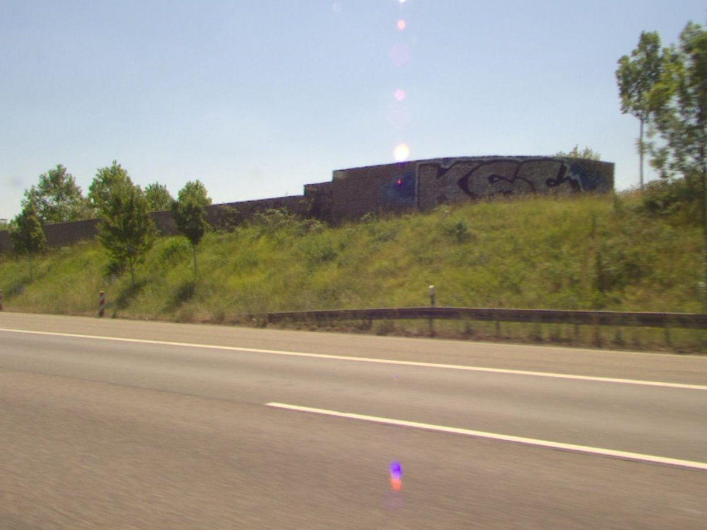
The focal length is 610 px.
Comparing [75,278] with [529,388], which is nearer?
[529,388]

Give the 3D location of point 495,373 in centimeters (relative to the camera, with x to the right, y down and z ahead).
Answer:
(232, 169, 980)

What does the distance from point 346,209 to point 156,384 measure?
22083mm

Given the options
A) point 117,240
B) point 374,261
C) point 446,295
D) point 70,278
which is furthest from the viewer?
point 70,278

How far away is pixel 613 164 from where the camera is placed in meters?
28.3

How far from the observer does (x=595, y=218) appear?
2000cm

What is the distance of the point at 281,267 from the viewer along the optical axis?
88.2 feet

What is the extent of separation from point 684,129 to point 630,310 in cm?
458

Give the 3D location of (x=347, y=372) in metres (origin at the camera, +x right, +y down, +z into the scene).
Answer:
(-0.09, 1.67, 9.87)

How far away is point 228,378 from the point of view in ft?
31.0

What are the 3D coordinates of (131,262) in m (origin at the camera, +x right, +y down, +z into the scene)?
(-12.98, -0.12, 36.81)

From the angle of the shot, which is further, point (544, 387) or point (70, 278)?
point (70, 278)

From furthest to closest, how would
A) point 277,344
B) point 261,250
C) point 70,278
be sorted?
point 70,278 → point 261,250 → point 277,344

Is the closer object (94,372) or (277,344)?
(94,372)

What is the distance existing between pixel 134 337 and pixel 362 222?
14.0 meters

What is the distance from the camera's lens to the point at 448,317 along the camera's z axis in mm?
15947

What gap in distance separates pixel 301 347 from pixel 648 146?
1012cm

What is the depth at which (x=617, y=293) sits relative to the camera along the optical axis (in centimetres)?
1671

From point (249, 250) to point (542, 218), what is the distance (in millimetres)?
14574

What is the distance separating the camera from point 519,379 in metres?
9.18

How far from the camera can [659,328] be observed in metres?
12.7

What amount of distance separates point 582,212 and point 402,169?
972cm

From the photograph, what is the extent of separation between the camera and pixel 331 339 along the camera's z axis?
15738 millimetres
